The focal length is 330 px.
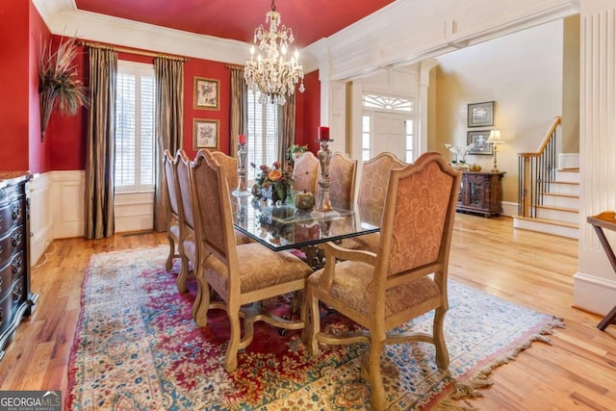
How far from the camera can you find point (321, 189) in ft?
8.13

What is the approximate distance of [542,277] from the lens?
128 inches

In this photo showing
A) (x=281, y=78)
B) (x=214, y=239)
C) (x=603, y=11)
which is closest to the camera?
(x=214, y=239)

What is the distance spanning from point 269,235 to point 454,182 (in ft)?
3.40

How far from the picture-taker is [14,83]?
10.5 feet

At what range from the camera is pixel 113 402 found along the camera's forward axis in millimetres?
1564

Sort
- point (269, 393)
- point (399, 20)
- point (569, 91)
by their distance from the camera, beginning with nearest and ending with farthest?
point (269, 393), point (399, 20), point (569, 91)

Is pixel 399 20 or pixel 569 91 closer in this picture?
pixel 399 20

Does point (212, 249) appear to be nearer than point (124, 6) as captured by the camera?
Yes

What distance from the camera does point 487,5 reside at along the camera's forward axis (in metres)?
3.19

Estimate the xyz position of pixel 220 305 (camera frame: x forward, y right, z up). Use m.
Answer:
(2.17, -0.57, -0.65)

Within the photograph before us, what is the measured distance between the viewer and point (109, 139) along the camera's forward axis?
4656mm

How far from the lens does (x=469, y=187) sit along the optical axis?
6.84 metres

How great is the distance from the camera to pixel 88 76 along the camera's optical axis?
14.9 ft

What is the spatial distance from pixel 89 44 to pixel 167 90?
108 cm

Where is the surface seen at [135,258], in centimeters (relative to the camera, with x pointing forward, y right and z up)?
(377, -196, -60)

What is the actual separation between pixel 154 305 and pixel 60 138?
3323 millimetres

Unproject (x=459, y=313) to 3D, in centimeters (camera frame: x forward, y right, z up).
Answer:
(248, 114, -81)

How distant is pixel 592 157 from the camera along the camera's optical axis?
2451 mm

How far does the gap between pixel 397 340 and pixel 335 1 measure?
385cm

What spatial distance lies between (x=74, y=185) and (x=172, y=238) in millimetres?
2522

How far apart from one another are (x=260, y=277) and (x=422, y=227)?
0.91 m
